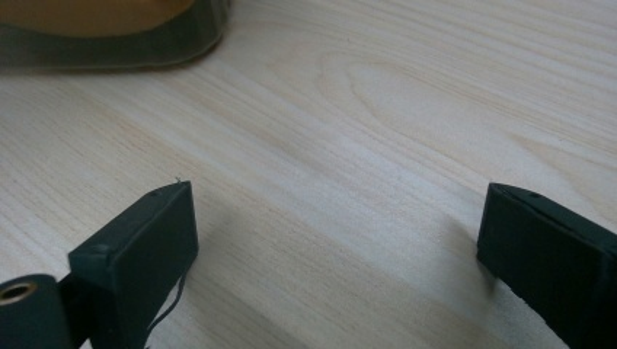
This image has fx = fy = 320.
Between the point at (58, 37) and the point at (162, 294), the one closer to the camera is the point at (162, 294).
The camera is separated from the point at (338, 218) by 10.3 cm.
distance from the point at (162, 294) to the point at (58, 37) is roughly 11.4 cm
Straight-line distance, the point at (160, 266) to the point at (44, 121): 10.0 cm.
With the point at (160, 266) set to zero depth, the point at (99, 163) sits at 4.7 cm.
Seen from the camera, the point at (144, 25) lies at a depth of 11.6 cm.
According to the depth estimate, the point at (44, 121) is 12.3 cm from the camera.
